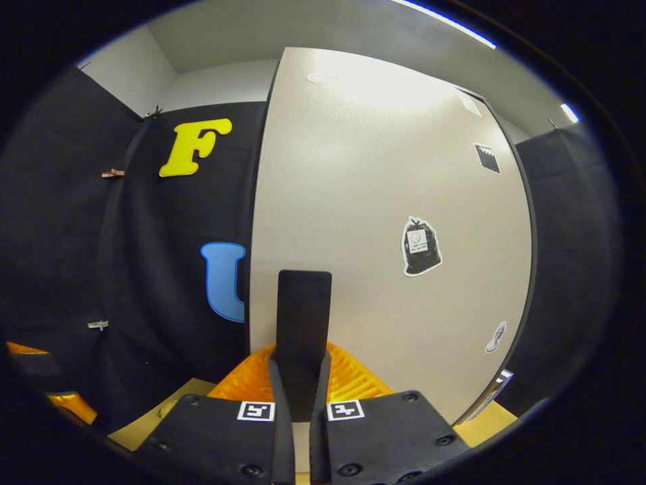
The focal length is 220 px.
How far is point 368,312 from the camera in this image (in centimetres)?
14.4

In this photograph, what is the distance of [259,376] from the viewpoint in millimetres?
85

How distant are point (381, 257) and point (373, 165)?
80 millimetres

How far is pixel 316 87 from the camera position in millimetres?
158

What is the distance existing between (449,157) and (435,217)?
0.077m

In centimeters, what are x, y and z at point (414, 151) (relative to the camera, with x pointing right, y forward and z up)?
(8.2, 16.0, 8.8)

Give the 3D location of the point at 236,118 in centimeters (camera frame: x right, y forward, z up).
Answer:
(-32.5, 67.2, 56.3)

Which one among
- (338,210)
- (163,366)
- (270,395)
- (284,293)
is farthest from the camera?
(163,366)

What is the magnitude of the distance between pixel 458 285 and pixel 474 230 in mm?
58

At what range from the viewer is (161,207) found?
554mm

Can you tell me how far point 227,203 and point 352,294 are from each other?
0.581 m

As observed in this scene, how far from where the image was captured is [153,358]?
0.449 m

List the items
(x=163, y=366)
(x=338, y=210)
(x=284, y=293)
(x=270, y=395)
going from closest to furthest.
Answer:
1. (x=270, y=395)
2. (x=284, y=293)
3. (x=338, y=210)
4. (x=163, y=366)

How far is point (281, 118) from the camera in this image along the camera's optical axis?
0.147 meters

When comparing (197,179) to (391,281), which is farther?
(197,179)

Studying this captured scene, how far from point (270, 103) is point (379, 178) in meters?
0.119

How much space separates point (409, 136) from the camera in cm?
16.2

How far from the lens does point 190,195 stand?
1.907ft

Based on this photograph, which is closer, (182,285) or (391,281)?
(391,281)

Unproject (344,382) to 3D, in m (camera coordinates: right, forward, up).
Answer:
(0.012, 0.081, -0.074)

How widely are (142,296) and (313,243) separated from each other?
67.9 centimetres

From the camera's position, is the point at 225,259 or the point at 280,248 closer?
the point at 280,248

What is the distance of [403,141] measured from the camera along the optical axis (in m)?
0.160
